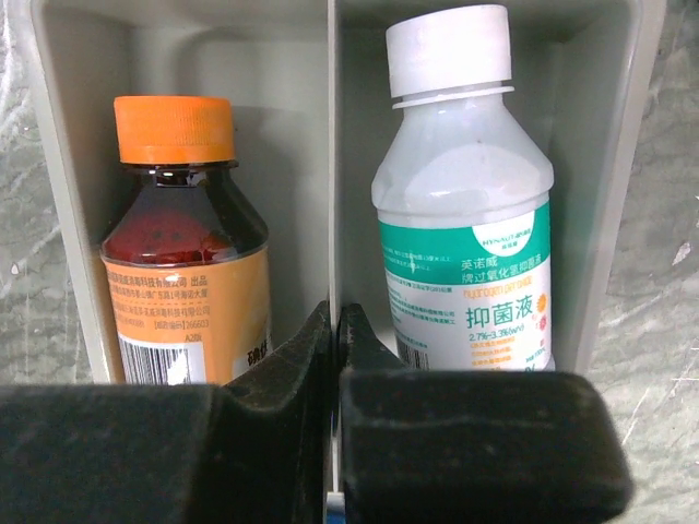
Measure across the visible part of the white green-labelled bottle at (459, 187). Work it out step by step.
Physical size ≈ 4.3 cm
Edges: (372, 187), (551, 187)
Size in the image = 551 - 372 = 179 px
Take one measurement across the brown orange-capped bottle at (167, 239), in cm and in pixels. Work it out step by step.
Physical size ≈ 4.1 cm
Edges: (104, 242), (267, 236)
Size in the image = √((267 - 104)² + (242 - 236)²) = 163 px
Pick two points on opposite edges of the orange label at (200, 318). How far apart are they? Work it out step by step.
Physical size ≈ 4.0 cm
Edges: (117, 326), (269, 313)
Size in the image = √((269 - 117)² + (326 - 313)²) = 153 px
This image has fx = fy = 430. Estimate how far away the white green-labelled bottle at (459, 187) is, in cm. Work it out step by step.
Depth = focal length · physical size / size in the image = 430 · 4.3 / 179 = 10.3 cm
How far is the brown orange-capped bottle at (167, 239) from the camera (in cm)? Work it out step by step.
Depth = focal length · physical size / size in the image = 430 · 4.1 / 163 = 10.8 cm
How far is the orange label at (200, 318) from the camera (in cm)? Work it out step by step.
Depth = focal length · physical size / size in the image = 430 · 4.0 / 153 = 11.2 cm
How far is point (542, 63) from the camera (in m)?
0.124
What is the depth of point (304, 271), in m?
0.150
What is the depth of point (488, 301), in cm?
10.5
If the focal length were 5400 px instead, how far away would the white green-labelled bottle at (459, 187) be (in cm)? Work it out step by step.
Depth = focal length · physical size / size in the image = 5400 · 4.3 / 179 = 129.7 cm
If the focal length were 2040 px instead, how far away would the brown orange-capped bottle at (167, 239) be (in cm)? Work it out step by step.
Depth = focal length · physical size / size in the image = 2040 · 4.1 / 163 = 51.3 cm
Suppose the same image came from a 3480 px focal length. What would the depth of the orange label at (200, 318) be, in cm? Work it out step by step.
Depth = focal length · physical size / size in the image = 3480 · 4.0 / 153 = 91.0 cm
